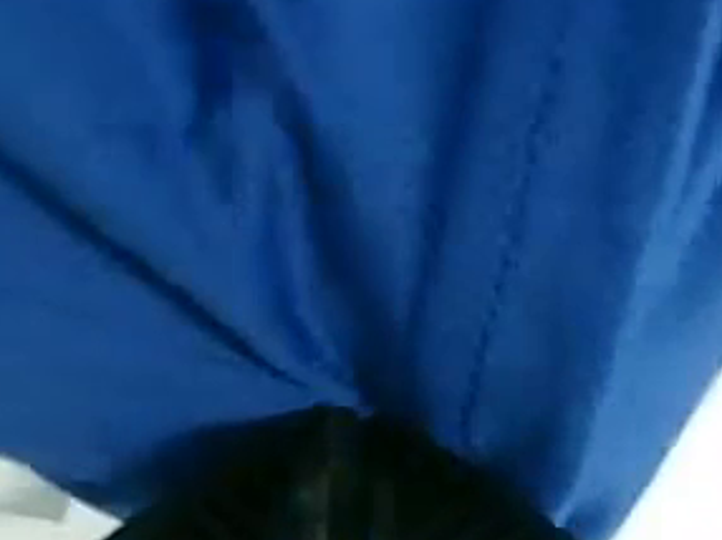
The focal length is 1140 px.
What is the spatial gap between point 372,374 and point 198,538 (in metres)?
0.027

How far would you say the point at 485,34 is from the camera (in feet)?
0.361

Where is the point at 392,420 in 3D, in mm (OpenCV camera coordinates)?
(4, 17, 127)

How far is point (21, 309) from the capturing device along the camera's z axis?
0.122 meters

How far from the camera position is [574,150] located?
0.366 ft

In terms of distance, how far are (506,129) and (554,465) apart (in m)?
0.037

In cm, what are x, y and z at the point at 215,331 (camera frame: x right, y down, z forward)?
(-1.5, 0.7, 12.2)

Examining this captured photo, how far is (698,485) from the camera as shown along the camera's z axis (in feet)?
0.407

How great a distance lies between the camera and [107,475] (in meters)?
0.127

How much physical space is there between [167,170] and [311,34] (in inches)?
0.79

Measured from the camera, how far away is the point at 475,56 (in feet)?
0.364

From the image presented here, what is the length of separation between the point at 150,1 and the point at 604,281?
5.3 cm

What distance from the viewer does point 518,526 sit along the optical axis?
0.110 metres

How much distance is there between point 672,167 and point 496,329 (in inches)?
0.97

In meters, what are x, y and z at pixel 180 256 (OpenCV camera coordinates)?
(-0.018, -0.001, 0.118)

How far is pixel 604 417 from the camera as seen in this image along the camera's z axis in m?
0.120

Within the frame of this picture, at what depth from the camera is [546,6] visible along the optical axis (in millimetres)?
108

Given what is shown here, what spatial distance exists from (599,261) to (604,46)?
0.021 m
